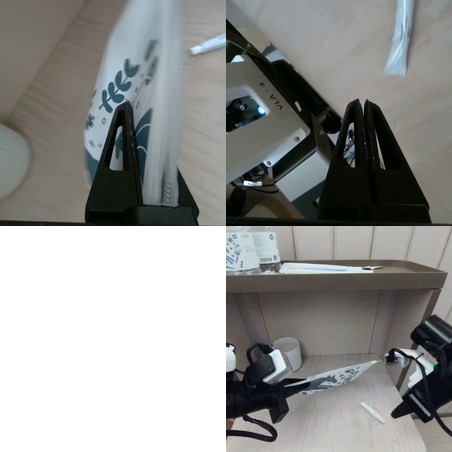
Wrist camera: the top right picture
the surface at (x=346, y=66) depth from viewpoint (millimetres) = 190
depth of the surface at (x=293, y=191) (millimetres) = 424
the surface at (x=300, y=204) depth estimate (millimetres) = 429
